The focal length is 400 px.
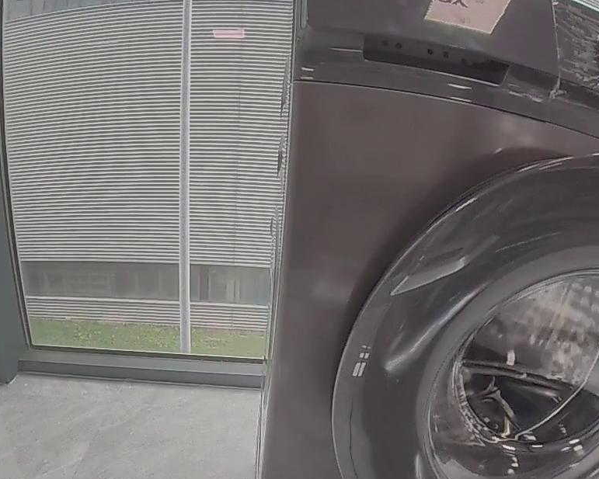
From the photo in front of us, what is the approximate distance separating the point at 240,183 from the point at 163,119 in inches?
10.20

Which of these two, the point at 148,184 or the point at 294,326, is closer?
the point at 294,326

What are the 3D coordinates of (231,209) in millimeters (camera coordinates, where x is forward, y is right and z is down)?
(1082, -178, -83)

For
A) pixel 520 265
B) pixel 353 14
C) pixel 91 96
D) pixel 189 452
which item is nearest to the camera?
pixel 353 14

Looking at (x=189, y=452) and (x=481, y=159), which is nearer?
(x=481, y=159)

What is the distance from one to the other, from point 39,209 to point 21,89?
34.2 centimetres

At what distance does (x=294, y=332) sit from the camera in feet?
1.186

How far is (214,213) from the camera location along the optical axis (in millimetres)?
1081

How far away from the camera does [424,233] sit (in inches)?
12.41

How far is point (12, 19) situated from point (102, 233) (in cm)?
66.8

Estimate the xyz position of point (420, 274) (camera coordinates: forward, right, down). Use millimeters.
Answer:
(323, 96, 25)

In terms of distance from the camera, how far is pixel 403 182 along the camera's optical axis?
0.340m

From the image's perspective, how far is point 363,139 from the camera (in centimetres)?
33.0

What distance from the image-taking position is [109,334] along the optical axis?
1125 millimetres

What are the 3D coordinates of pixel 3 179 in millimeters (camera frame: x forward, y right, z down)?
(984, -818, -214)

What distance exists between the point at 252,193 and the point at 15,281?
75.6 centimetres

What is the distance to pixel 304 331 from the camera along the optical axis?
1.187 feet

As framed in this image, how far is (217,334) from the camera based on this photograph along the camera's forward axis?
1.156 meters

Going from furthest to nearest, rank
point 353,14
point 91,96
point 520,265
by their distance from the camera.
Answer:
point 91,96, point 520,265, point 353,14

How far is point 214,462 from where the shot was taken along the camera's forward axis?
0.791 m

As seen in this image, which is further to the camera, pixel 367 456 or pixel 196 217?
pixel 196 217

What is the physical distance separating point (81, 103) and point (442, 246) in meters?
1.016

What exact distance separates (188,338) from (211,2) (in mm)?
920
